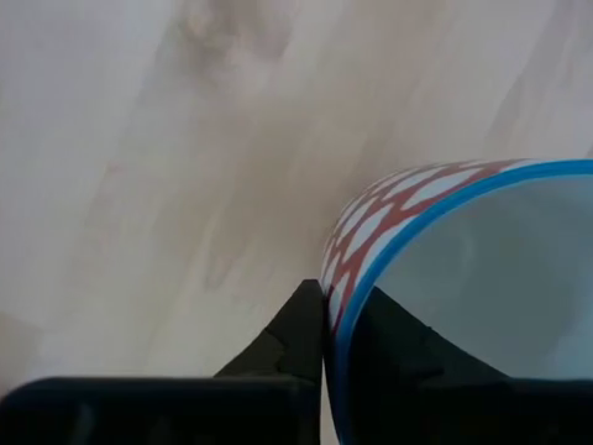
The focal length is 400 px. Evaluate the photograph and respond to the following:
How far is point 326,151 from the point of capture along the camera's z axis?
17.5cm

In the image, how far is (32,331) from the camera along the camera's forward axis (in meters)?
0.171

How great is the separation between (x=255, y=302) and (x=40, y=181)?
0.342 feet

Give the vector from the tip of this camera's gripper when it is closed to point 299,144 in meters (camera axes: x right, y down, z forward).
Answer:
(-0.006, -0.054, 0.063)

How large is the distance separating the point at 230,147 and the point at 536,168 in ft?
0.396

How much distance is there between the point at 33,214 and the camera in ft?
0.532

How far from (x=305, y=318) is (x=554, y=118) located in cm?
17.4

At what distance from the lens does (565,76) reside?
18.4 cm

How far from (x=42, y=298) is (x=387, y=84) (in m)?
0.176

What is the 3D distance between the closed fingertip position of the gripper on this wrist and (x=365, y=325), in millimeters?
35

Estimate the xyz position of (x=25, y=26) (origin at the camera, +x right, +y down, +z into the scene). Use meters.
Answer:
(-0.104, -0.075, 0.149)

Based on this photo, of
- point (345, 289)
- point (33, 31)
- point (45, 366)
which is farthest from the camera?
point (45, 366)

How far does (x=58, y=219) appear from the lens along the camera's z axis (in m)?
0.164

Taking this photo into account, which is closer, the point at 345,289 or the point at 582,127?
the point at 345,289

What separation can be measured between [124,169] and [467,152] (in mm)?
151

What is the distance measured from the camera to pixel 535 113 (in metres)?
0.185

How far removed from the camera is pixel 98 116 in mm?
159

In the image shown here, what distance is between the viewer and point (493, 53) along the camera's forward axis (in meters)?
0.177

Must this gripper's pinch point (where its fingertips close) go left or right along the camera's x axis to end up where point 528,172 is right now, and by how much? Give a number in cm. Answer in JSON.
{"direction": "right", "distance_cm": 3.5}

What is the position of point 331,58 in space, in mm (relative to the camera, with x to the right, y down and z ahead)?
(15, -68, 168)

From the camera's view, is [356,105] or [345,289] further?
[356,105]

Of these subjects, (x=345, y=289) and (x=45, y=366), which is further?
(x=45, y=366)

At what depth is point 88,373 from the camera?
0.586 ft

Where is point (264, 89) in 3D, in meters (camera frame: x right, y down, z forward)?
(-0.013, -0.055, 0.166)

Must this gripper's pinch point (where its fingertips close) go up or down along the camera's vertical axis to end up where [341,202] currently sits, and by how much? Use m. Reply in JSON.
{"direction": "up", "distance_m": 0.029}

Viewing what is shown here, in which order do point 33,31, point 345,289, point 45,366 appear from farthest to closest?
point 45,366
point 33,31
point 345,289

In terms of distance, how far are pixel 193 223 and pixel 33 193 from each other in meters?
0.066
